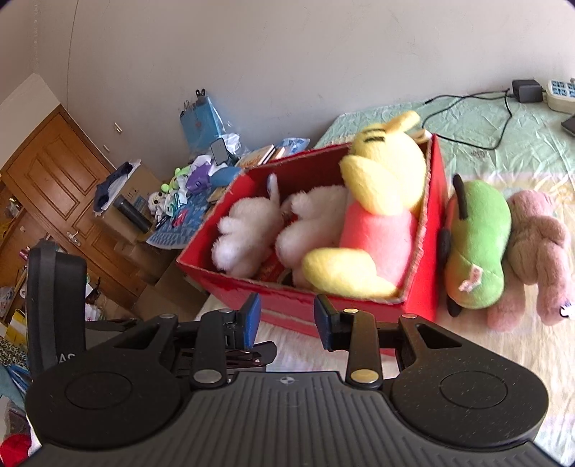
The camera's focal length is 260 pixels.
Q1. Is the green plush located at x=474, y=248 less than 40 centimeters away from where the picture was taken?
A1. yes

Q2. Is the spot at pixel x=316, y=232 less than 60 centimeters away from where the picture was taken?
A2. yes

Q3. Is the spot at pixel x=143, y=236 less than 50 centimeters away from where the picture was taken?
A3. no

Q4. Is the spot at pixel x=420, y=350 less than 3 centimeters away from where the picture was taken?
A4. no

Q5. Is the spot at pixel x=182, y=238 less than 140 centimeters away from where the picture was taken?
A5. yes

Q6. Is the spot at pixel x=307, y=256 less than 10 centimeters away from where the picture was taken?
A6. no

